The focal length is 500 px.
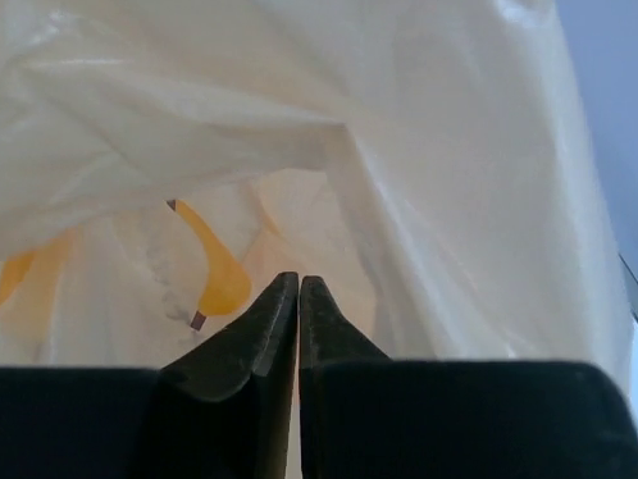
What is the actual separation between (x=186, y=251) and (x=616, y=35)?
262 millimetres

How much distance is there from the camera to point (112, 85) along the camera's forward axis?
0.652ft

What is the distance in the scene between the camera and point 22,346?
0.19 meters

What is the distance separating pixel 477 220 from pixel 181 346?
0.532ft

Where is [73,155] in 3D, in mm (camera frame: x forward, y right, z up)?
(194, -96, 33)

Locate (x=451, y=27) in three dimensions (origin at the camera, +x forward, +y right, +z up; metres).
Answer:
(0.252, 0.068, 0.108)

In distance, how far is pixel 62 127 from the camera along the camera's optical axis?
19.2 centimetres

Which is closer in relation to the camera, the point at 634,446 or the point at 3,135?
the point at 634,446

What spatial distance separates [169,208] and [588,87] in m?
0.27

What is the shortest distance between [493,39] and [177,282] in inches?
7.79

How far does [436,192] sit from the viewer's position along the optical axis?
0.861ft

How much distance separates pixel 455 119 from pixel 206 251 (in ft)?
0.48

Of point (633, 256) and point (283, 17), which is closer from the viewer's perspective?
point (283, 17)

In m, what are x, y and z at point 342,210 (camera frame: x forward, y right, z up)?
(0.240, 0.011, 0.014)

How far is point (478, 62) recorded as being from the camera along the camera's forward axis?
10.10 inches

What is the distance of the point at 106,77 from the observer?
0.20 meters

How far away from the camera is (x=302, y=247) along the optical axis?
23.7cm

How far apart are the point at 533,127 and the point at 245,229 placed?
0.547 ft

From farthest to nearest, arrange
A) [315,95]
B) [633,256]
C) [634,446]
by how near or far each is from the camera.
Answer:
[633,256] > [315,95] > [634,446]

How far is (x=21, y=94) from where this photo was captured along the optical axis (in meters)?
0.19

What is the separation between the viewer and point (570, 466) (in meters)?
0.03

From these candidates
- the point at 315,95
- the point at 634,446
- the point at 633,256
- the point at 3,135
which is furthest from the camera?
the point at 633,256

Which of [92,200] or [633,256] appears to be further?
[633,256]
